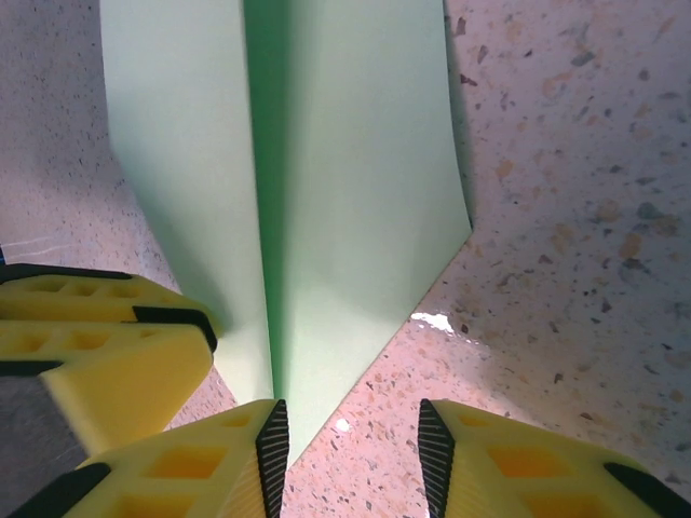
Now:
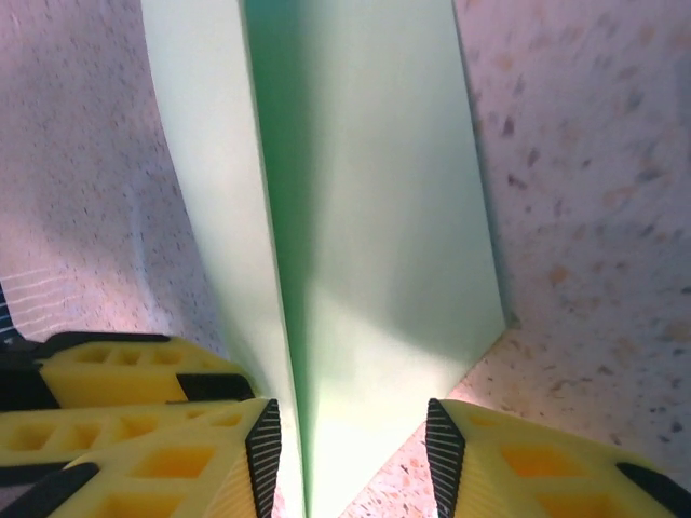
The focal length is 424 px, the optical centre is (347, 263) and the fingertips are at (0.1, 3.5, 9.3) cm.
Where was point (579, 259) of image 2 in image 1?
[521, 151]
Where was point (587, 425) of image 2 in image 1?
[530, 317]
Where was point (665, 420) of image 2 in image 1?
[596, 302]
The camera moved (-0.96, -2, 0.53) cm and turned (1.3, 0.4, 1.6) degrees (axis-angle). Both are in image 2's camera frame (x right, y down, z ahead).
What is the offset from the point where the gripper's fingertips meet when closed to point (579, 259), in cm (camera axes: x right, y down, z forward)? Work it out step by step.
Same point in image 1: (521, 151)
Lens distortion: small
Without the rotation = (521, 151) rotated by (-1.3, -0.4, -1.6) degrees = (514, 157)
Parallax in y = 157 - 259 = -102 px
Pixels from centre = 157 - 263 = -106 px
Depth = (focal length × move down - pixels from centre × move ahead) / parallax = (424 × (-2) - (-106) × 0.53) / (-102) = (-848 - (-56.18)) / (-102) = -791.82 / (-102) = 7.8 cm
Right of the camera = (x - centre x) × depth / focal length = (579 - 347) × 7.8 / 424 = 4.3 cm
Down from the camera = (y - centre y) × depth / focal length = (259 - 263) × 7.8 / 424 = -0.1 cm
From the fingertips = (right, down, depth) - fingertips = (4.3, -0.1, 7.8) - (0.1, 3.5, 9.3) = (4.2, -3.6, -1.5) cm
Between the fingers? no
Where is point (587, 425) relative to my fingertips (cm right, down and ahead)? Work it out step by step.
Same point in image 1: (530, 317)
Lens distortion: small
Without the rotation = (530, 317) rotated by (-1.3, -0.4, -1.6) degrees = (529, 322)
Parallax in y = 322 - 425 = -103 px
Pixels from centre = 322 - 263 = 59 px
Depth = (focal length × move down - pixels from centre × move ahead) / parallax = (424 × (-2) - 59 × 0.53) / (-103) = (-848 - 31.27) / (-103) = -879.27 / (-103) = 8.5 cm
Right of the camera = (x - centre x) × depth / focal length = (587 - 347) × 8.5 / 424 = 4.8 cm
Down from the camera = (y - centre y) × depth / focal length = (425 - 263) × 8.5 / 424 = 3.2 cm
From the fingertips = (right, down, depth) - fingertips = (4.8, 3.2, 8.5) - (0.1, 3.5, 9.3) = (4.7, -0.3, -0.8) cm
Between the fingers? maybe
